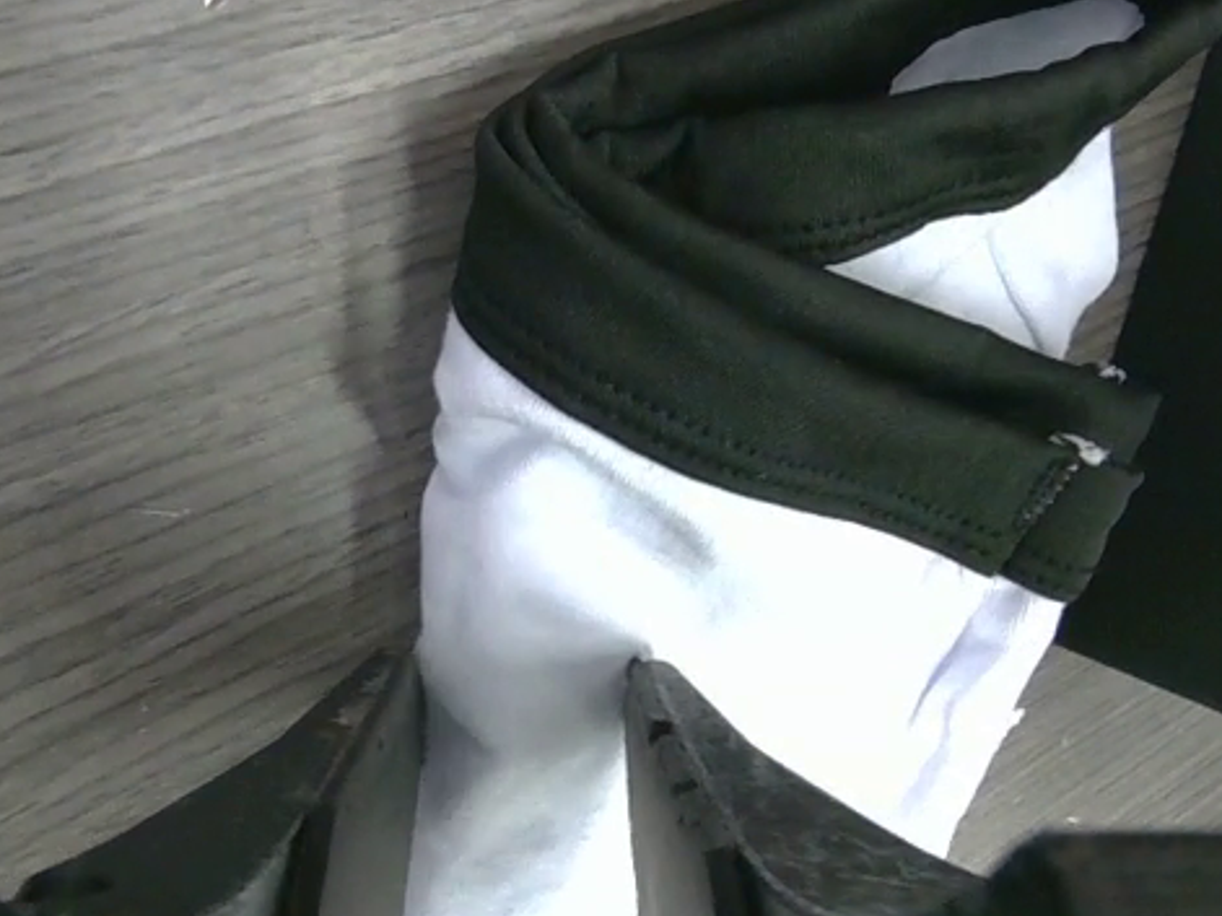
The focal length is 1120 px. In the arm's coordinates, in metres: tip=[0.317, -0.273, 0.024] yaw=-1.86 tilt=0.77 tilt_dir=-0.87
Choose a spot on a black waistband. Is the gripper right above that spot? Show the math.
Black waistband: pixel (706, 159)
Spot straight below the gripper: (515, 670)
Gap right in the picture ≈ 0.015 m
Gap up in the picture ≈ 0.064 m
Picture right, in the arm's axes = (cos(yaw), sin(yaw)) = (cos(-1.86), sin(-1.86)) = (-0.285, -0.958)
Picture up, in the arm's axes = (-sin(yaw), cos(yaw)) = (0.958, -0.285)
Move = gap right × picture right + gap up × picture up = 0.015 × (-0.285, -0.958) + 0.064 × (0.958, -0.285) = (0.057, -0.033) m
Goal = tip + move = (0.317, -0.273) + (0.057, -0.033) = (0.374, -0.306) m
Distance to move = √(0.057² + (-0.033)²) = 0.066 m
Lined up (within 0.02 m)? 0.066 ≥ 0.02, so no
